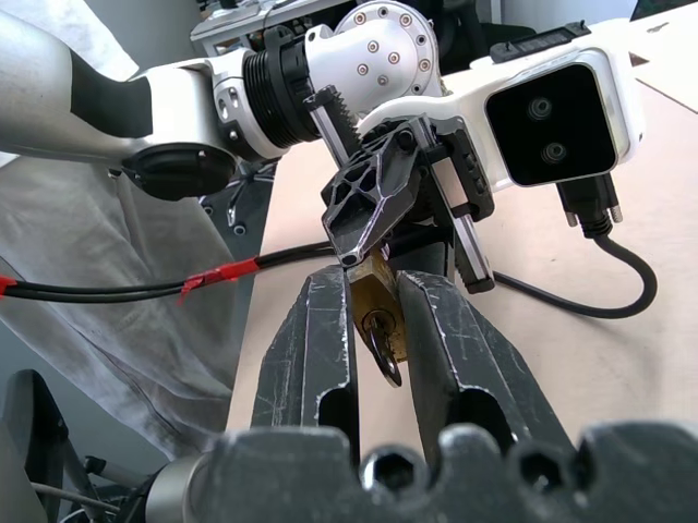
How do pixel column 421, row 359 and pixel column 172, row 161 compare, which is closer to the camera? pixel column 421, row 359
Pixel column 51, row 351 vs pixel column 493, row 88: is the first one nearer the camera? no
Between pixel column 254, row 294 and pixel column 623, row 350, which is nearer the lens? pixel column 623, row 350
